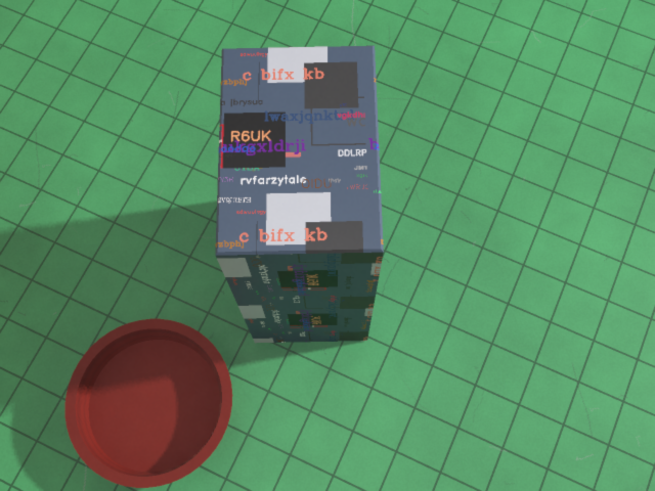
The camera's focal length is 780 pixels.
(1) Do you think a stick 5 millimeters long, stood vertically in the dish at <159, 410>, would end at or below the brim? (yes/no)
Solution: yes
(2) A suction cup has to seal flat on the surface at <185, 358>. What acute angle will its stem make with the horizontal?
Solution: 90°
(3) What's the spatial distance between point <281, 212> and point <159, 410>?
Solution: 146 millimeters
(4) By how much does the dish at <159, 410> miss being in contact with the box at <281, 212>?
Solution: 16 millimeters
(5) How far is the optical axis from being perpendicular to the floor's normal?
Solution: 71°
